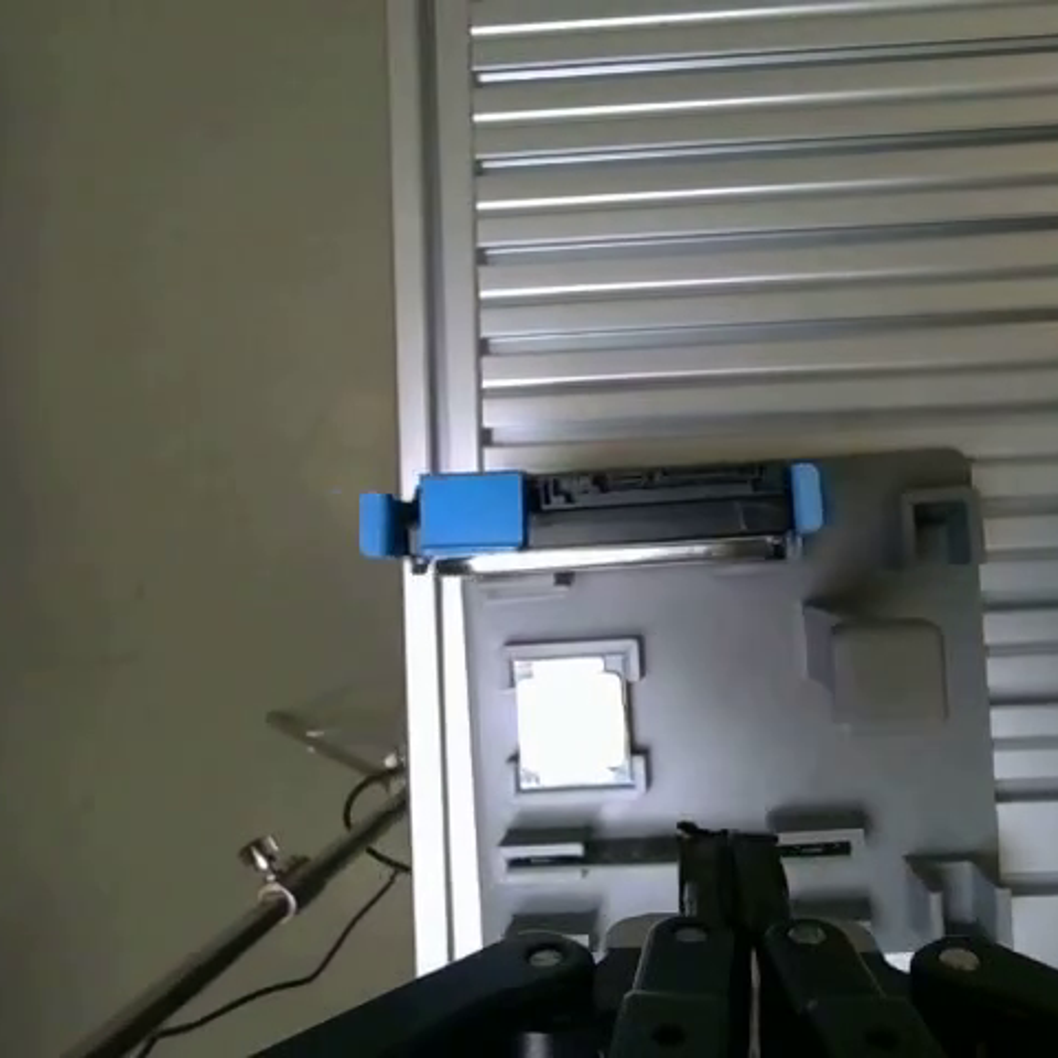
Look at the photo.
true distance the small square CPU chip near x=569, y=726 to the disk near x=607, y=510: 157 millimetres
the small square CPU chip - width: 44 millimetres
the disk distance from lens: 218 millimetres
